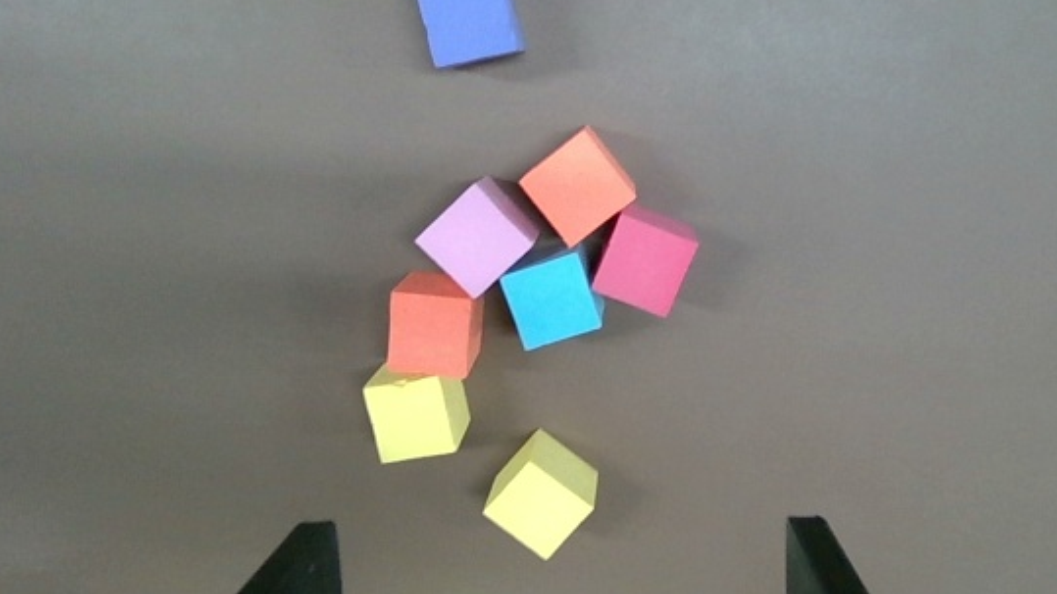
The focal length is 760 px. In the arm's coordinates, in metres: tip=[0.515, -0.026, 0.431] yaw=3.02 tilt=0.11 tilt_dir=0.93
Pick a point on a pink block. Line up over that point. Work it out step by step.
Pink block: pixel (652, 249)
Where the gripper would land: (621, 228)
Offset right in the image: about 0.021 m
Offset up in the image: about -0.016 m
Image right, in the arm's axes = (cos(yaw), sin(yaw)) = (cos(3.02), sin(3.02)) = (-0.993, 0.121)
Image up, in the arm's axes = (-sin(yaw), cos(yaw)) = (-0.121, -0.993)
Move = offset right * image right + offset up * image up = 0.021 * (-0.993, 0.121) + (-0.016) * (-0.121, -0.993) = (-0.019, 0.018) m
Target = tip + move = (0.515, -0.026) + (-0.019, 0.018) = (0.496, -0.008) m
Length of the move = sqrt((-0.019)^2 + 0.018^2) = 0.026 m
Lined up before the move (within 0.02 m)? 0.026 >= 0.02, so no
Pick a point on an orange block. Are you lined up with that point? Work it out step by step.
Orange block: pixel (438, 320)
Where the gripper would land: (621, 228)
Offset right in the image: about -0.134 m
Offset up in the image: about -0.068 m
Image right, in the arm's axes = (cos(yaw), sin(yaw)) = (cos(3.02), sin(3.02)) = (-0.993, 0.121)
Image up, in the arm's axes = (-sin(yaw), cos(yaw)) = (-0.121, -0.993)
Move = offset right * image right + offset up * image up = -0.134 * (-0.993, 0.121) + (-0.068) * (-0.121, -0.993) = (0.141, 0.051) m
Target = tip + move = (0.515, -0.026) + (0.141, 0.051) = (0.656, 0.025) m
Length of the move = sqrt(0.141^2 + 0.051^2) = 0.150 m
Lined up (within 0.02 m)? 0.150 >= 0.02, so no
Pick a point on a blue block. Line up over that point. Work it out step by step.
Blue block: pixel (463, 4)
Where the gripper would land: (621, 228)
Offset right in the image: about -0.104 m
Offset up in the image: about 0.150 m
Image right, in the arm's axes = (cos(yaw), sin(yaw)) = (cos(3.02), sin(3.02)) = (-0.993, 0.121)
Image up, in the arm's axes = (-sin(yaw), cos(yaw)) = (-0.121, -0.993)
Move = offset right * image right + offset up * image up = -0.104 * (-0.993, 0.121) + 0.150 * (-0.121, -0.993) = (0.085, -0.162) m
Target = tip + move = (0.515, -0.026) + (0.085, -0.162) = (0.600, -0.188) m
Length of the move = sqrt(0.085^2 + (-0.162)^2) = 0.183 m
Lined up before the move (within 0.02 m)? 0.183 >= 0.02, so no
